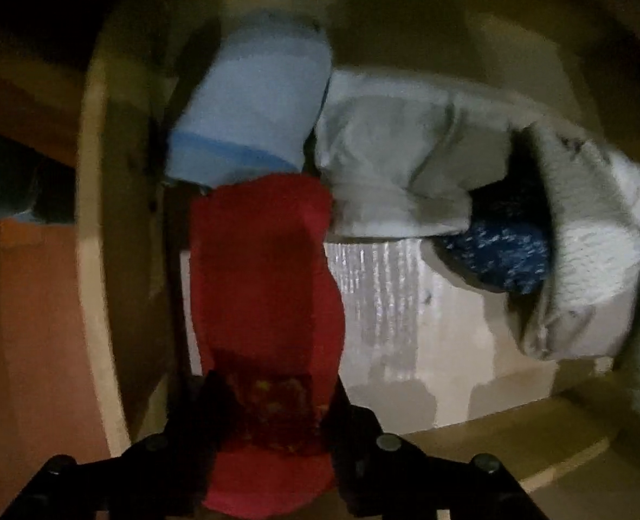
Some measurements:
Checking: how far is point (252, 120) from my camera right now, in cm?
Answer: 10.7 cm
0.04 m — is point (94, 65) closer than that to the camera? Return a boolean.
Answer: false
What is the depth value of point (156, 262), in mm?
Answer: 134 mm
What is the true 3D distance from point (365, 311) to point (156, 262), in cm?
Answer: 9.9 cm
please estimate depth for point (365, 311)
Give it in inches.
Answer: 6.2 in
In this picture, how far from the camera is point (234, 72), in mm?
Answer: 103 mm
